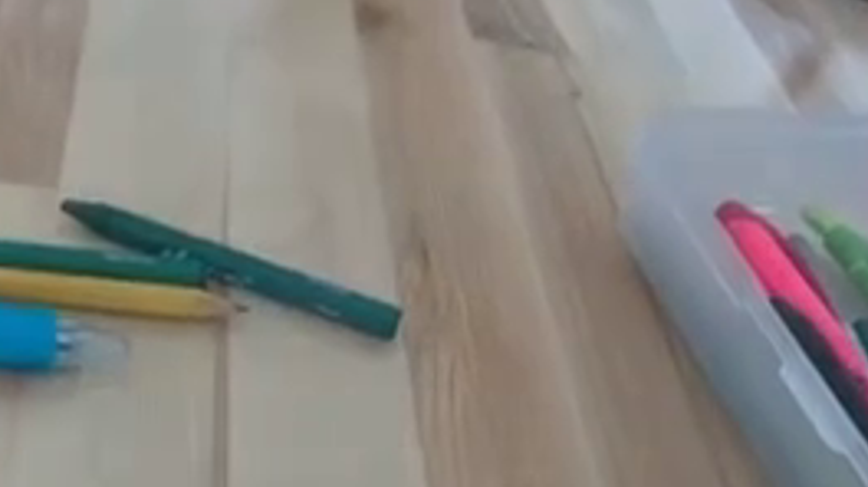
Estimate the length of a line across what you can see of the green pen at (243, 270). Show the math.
Physical span ~ 8.7 cm
Endpoints: (65, 208), (397, 325)
Apparent span = sqrt((397 - 65)**2 + (325 - 208)**2) = 352 px
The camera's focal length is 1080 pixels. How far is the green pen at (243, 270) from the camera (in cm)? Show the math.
Depth = focal length * physical span / apparent span = 1080 * 8.7 / 352 = 26.7 cm
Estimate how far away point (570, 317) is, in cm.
29.2
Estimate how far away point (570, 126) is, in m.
0.36
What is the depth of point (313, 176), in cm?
30.7
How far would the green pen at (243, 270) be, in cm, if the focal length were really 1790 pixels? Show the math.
Depth = focal length * physical span / apparent span = 1790 * 8.7 / 352 = 44.2 cm
